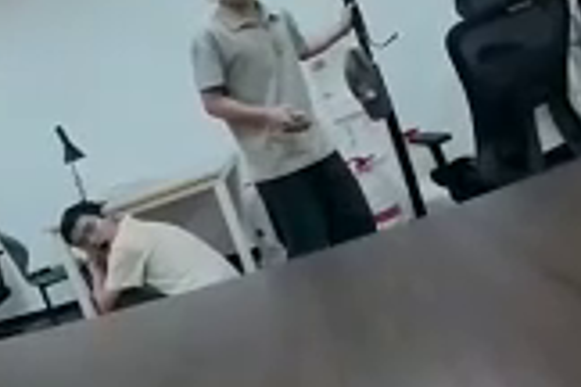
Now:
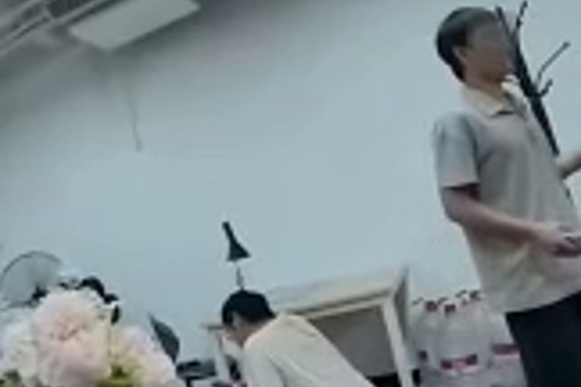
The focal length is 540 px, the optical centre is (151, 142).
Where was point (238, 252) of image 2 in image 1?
[73, 153]
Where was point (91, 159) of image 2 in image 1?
out of view
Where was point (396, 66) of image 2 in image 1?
out of view
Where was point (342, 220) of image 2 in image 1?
[172, 114]
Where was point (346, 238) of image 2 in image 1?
[176, 130]
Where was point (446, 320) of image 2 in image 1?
hidden
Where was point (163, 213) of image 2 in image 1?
out of view
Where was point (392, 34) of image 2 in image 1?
out of view
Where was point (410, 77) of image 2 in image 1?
out of view
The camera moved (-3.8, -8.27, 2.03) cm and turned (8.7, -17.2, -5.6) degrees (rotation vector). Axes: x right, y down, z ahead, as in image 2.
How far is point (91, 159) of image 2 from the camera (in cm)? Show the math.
In image 1: out of view, so can't triangulate
Depth ≈ 417.2 cm
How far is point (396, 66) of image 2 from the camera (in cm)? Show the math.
In image 1: out of view, so can't triangulate
Depth ≈ 309.0 cm
